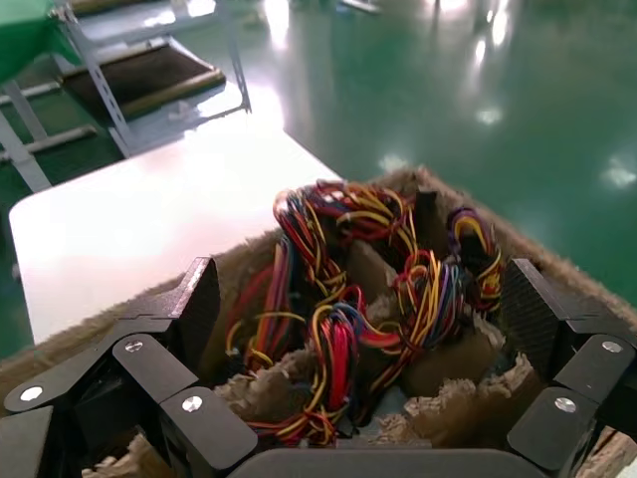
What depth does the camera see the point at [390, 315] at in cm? 33.1
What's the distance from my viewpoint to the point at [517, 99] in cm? 225.1
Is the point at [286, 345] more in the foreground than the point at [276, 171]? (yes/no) yes
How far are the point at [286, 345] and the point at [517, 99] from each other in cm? 234.2
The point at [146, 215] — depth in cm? 80.6
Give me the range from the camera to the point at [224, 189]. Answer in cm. 82.8
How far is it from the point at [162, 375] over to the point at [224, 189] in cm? 76.5
